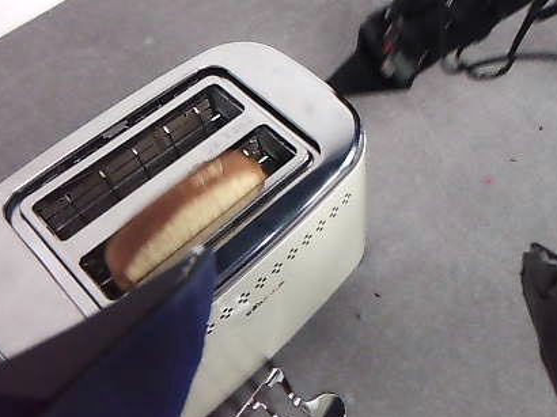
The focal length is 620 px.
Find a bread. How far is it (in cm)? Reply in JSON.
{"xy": [185, 215], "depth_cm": 34.1}
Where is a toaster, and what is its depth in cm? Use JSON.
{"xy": [313, 253], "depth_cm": 42.6}
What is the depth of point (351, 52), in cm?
71.1
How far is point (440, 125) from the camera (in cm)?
65.0
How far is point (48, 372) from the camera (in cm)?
8.1
